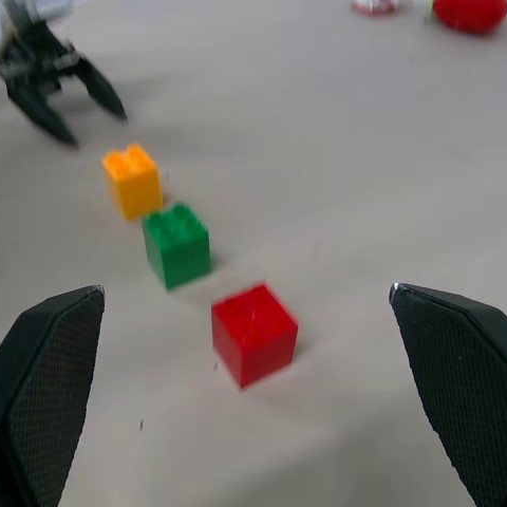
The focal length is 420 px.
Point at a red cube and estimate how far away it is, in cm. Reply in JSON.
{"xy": [255, 332], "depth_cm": 18.7}
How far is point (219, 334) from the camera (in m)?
0.203
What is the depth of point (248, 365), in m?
0.192
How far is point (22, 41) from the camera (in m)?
0.347
